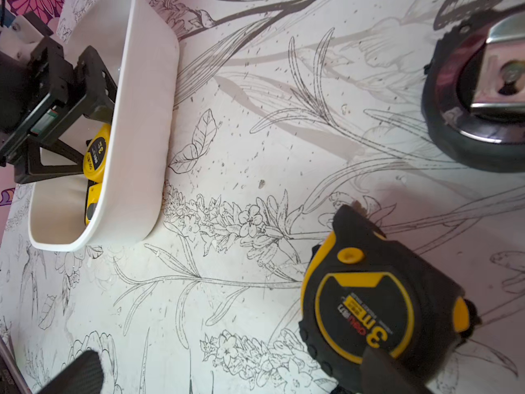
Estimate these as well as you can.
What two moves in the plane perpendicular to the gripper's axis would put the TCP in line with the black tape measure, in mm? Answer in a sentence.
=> The alignment correction needed for the black tape measure in the end effector's frame is 59 millimeters to the right and 7 millimeters up.
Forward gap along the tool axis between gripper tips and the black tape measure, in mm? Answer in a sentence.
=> The approach-axis offset between the TCP and the black tape measure is 23 millimeters.
